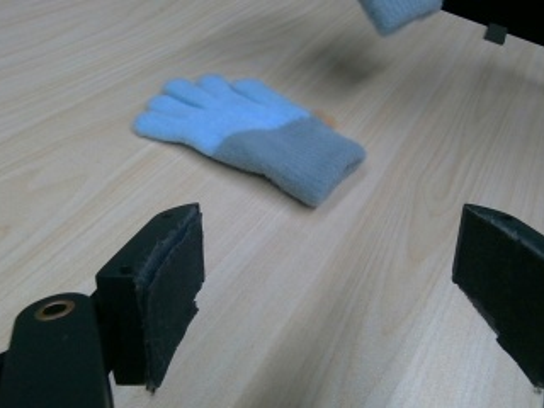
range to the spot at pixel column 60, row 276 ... 162 millimetres
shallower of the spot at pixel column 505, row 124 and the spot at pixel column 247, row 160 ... the spot at pixel column 247, row 160
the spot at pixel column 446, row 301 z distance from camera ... 167 millimetres
